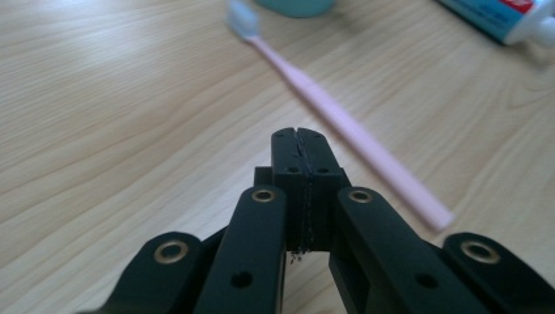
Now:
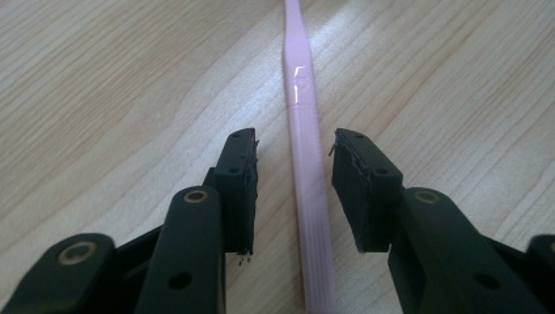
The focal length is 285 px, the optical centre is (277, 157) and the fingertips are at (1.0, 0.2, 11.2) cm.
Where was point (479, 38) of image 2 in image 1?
[404, 93]
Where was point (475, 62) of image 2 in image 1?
[404, 106]
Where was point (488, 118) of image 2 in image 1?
[419, 142]
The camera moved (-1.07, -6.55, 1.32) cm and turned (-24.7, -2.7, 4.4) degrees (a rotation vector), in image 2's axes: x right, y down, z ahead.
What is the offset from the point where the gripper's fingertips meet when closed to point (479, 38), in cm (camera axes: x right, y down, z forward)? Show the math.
In image 1: (404, 93)
Lens distortion: small
With the camera's turn undone = (404, 93) rotated by (24.7, 2.7, -4.4) degrees = (442, -79)
Parallax in y = -79 - 38 = -117 px
Pixels from centre = -79 - 157 = -236 px
Depth = (focal length * move down - pixels from centre * move ahead) / parallax = (285 * (-6.55) - (-236) * 1.32) / (-117) = (-1866.75 - (-311.52)) / (-117) = -1555.23 / (-117) = 13.3 cm
Right of the camera = (x - centre x) * depth / focal length = (479 - 277) * 13.3 / 285 = 9.4 cm
Down from the camera = (y - centre y) * depth / focal length = (38 - 157) * 13.3 / 285 = -5.6 cm
Offset = (right, down, depth) - fingertips = (9.4, -5.6, 13.3) - (1.0, 0.2, 11.2) = (8.4, -5.8, 2.1) cm
Would the fingertips close on that exact spot? no
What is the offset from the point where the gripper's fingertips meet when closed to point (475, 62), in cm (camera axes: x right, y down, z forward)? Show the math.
In image 1: (404, 106)
Lens distortion: small
With the camera's turn undone = (404, 106) rotated by (24.7, 2.7, -4.4) degrees = (439, -59)
Parallax in y = -59 - 62 = -121 px
Pixels from centre = -59 - 157 = -216 px
Depth = (focal length * move down - pixels from centre * move ahead) / parallax = (285 * (-6.55) - (-216) * 1.32) / (-121) = (-1866.75 - (-285.12)) / (-121) = -1581.63 / (-121) = 13.1 cm
Right of the camera = (x - centre x) * depth / focal length = (475 - 277) * 13.1 / 285 = 9.1 cm
Down from the camera = (y - centre y) * depth / focal length = (62 - 157) * 13.1 / 285 = -4.4 cm
Offset = (right, down, depth) - fingertips = (9.1, -4.4, 13.1) - (1.0, 0.2, 11.2) = (8.1, -4.6, 1.9) cm
Would the fingertips close on that exact spot? no
